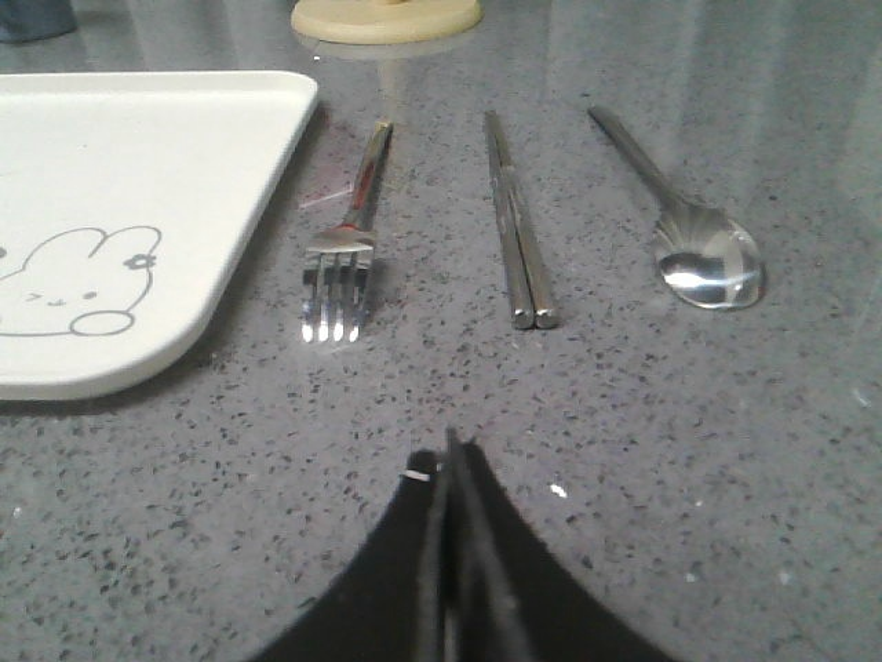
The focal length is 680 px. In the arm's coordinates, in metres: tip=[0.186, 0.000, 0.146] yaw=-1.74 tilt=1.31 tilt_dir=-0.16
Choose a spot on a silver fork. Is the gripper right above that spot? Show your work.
Silver fork: pixel (346, 248)
Where the gripper would land: (466, 627)
Gap right in the image ≈ -0.036 m
Gap up in the image ≈ 0.126 m
Image right, in the arm's axes = (cos(yaw), sin(yaw)) = (cos(-1.74), sin(-1.74)) = (-0.168, -0.986)
Image up, in the arm's axes = (-sin(yaw), cos(yaw)) = (0.986, -0.168)
Move = gap right × image right + gap up × image up = -0.036 × (-0.168, -0.986) + 0.126 × (0.986, -0.168) = (0.130, 0.014) m
Goal = tip + move = (0.186, 0.000) + (0.130, 0.014) = (0.316, 0.014) m
Length of the move = √(0.130² + 0.014²) = 0.131 m
Lined up (within 0.02 m)? 0.131 ≥ 0.02, so no
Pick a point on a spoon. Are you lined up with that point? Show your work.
Spoon: pixel (689, 222)
Where the gripper would land: (466, 627)
Gap right in the image ≈ 0.090 m
Gap up in the image ≈ 0.151 m
Image right, in the arm's axes = (cos(yaw), sin(yaw)) = (cos(-1.74), sin(-1.74)) = (-0.168, -0.986)
Image up, in the arm's axes = (-sin(yaw), cos(yaw)) = (0.986, -0.168)
Move = gap right × image right + gap up × image up = 0.090 × (-0.168, -0.986) + 0.151 × (0.986, -0.168) = (0.134, -0.114) m
Goal = tip + move = (0.186, 0.000) + (0.134, -0.114) = (0.320, -0.114) m
Length of the move = √(0.134² + (-0.114)²) = 0.176 m
Lined up (within 0.02 m)? 0.176 ≥ 0.02, so no
